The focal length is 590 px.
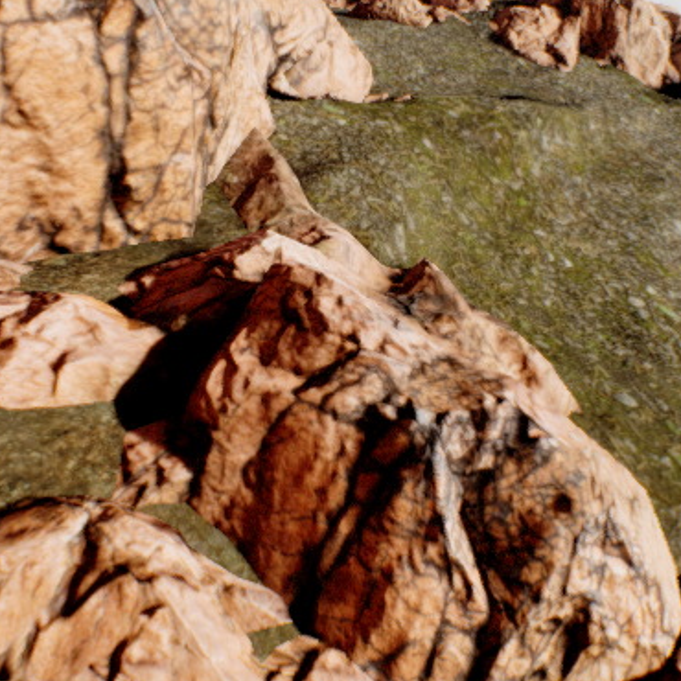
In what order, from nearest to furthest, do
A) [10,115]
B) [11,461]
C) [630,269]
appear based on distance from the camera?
[11,461] < [10,115] < [630,269]

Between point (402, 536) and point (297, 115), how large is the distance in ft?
112

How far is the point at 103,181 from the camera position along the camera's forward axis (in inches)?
988

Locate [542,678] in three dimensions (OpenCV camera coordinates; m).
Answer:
(5.61, 9.13, 17.52)

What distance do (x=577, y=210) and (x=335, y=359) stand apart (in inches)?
1577

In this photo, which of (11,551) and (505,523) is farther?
(505,523)

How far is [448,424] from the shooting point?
18388mm

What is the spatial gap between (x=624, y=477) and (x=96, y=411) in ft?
59.3

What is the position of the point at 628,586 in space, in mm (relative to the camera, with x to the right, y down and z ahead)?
(8415, 6968, 17994)

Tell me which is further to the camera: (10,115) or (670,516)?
(670,516)

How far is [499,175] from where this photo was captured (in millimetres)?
48400

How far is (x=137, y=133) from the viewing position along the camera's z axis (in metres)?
24.6

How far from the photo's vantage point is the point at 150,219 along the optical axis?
28.3 metres

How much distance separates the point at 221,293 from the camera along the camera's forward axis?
79.3 ft

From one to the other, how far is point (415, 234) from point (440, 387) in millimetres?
20073

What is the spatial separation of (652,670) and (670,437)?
55.1 ft

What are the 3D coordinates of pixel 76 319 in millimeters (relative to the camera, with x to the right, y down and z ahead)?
(-9614, -939, 21961)

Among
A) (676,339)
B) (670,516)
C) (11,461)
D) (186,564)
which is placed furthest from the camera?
(676,339)

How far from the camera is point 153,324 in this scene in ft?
75.7

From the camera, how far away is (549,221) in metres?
48.6

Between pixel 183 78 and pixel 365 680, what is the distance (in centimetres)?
2313

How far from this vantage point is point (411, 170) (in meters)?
41.5

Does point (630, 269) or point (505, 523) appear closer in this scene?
point (505, 523)
